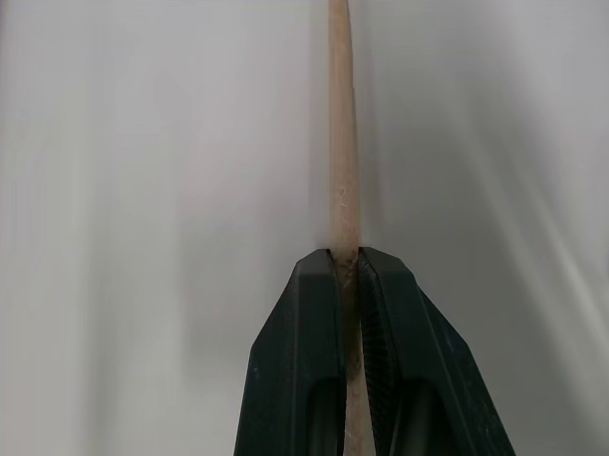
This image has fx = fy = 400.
Find the depth of pixel (347, 292).
0.087 m
Need depth of pixel (585, 389) from the camera.
0.099 m
Please tell me whether pixel (197, 206) or pixel (352, 254) is farther from the camera.
pixel (197, 206)
Which is further into the scene, pixel (222, 252) or pixel (363, 347)?
pixel (222, 252)
i need the depth for pixel (295, 272)
0.078 m
